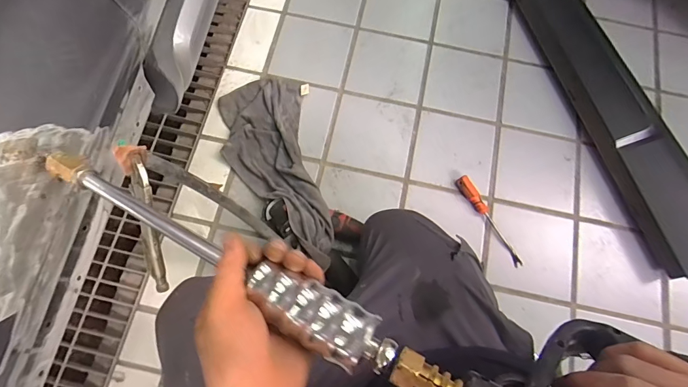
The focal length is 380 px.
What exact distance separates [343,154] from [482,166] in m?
0.363

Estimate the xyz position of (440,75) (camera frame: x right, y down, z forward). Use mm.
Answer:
(275, -336, 1096)

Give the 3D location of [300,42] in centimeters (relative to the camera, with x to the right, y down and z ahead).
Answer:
(-12.2, -42.3, 107.6)

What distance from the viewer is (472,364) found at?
1.718 ft

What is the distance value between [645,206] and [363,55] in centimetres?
77.2

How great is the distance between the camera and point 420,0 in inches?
45.08

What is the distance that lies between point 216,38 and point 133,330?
0.790m

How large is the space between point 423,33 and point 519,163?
45.5cm

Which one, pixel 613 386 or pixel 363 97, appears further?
pixel 363 97

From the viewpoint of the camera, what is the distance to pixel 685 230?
0.804 meters

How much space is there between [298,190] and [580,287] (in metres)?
0.695

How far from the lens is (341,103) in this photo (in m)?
1.025

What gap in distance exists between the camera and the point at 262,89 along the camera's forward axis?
1016 mm

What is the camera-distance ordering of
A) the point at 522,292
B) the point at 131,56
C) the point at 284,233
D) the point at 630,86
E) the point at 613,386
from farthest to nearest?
the point at 630,86
the point at 522,292
the point at 284,233
the point at 131,56
the point at 613,386

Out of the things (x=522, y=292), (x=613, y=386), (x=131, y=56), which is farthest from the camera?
(x=522, y=292)

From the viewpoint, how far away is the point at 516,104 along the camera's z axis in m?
1.189

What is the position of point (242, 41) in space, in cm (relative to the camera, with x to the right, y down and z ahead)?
(-28.5, -42.6, 107.7)

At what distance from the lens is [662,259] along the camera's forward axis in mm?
853

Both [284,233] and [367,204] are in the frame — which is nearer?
[284,233]

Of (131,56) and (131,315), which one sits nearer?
(131,56)

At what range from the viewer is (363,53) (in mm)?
1066

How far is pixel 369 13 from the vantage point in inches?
44.21

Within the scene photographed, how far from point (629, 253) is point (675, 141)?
29.8cm
